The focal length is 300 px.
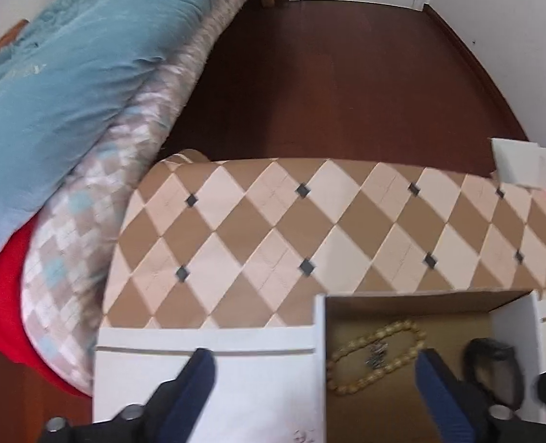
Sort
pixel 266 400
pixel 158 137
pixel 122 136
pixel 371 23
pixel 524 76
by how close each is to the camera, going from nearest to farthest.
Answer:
pixel 266 400 < pixel 122 136 < pixel 158 137 < pixel 524 76 < pixel 371 23

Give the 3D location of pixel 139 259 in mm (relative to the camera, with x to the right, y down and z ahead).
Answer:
(-144, 35, 294)

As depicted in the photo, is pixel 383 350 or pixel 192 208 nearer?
pixel 383 350

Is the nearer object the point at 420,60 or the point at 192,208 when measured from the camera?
the point at 192,208

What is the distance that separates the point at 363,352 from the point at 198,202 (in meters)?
0.226

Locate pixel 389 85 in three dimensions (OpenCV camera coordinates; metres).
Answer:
(0.461, -0.596, 1.094)

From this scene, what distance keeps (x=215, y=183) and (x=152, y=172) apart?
92 mm

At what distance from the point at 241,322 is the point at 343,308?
9.5 centimetres

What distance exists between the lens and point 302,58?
122.7 centimetres

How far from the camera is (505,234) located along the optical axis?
0.261 metres

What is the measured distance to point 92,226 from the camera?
32.4 cm

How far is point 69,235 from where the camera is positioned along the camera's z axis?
299mm

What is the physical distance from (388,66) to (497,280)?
125.8 centimetres

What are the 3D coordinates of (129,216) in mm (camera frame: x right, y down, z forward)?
(-171, -12, 323)

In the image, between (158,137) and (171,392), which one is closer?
(171,392)

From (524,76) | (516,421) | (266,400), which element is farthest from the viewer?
(524,76)

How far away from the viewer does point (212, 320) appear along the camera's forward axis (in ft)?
0.836

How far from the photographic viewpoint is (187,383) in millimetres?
84

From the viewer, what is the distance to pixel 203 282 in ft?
0.898

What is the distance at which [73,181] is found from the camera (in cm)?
33.0

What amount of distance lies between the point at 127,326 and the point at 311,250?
201mm

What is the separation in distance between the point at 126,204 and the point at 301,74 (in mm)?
1040

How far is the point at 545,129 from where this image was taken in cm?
69.5
